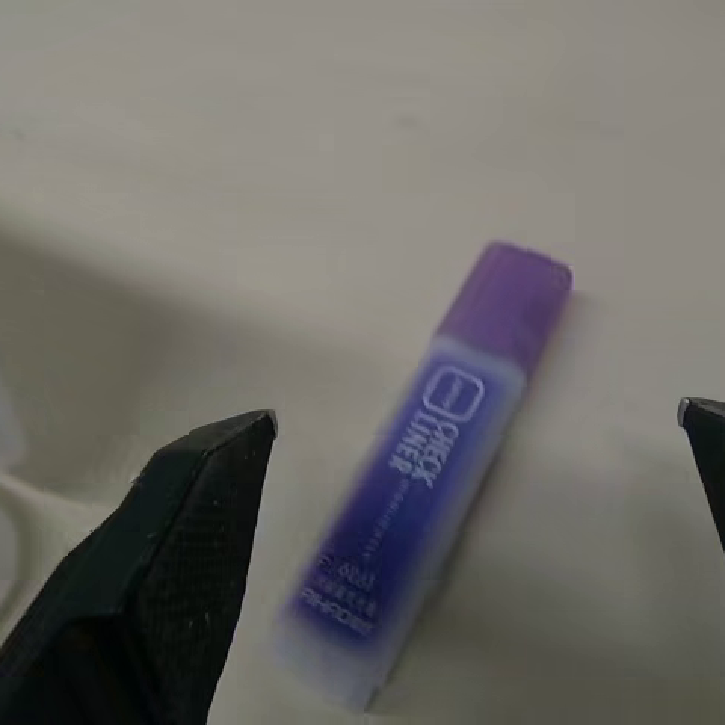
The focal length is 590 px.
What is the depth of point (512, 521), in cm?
13.5
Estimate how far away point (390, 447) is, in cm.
12.4
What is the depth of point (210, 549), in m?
0.073
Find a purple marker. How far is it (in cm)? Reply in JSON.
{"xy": [428, 462], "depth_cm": 12.2}
